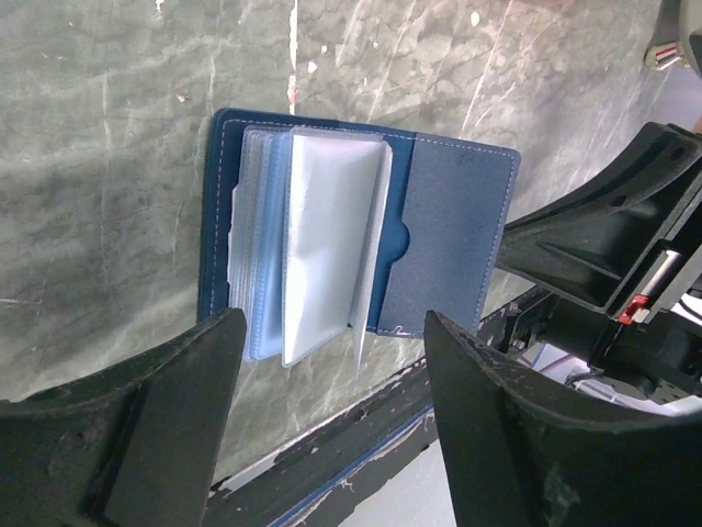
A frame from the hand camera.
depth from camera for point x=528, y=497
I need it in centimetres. About 6.5 centimetres
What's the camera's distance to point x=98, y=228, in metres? About 0.133 metres
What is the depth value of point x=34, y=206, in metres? About 0.119 metres
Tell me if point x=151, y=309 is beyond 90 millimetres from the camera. Yes
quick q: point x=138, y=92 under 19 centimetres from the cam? Yes
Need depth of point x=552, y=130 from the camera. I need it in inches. About 13.4 inches
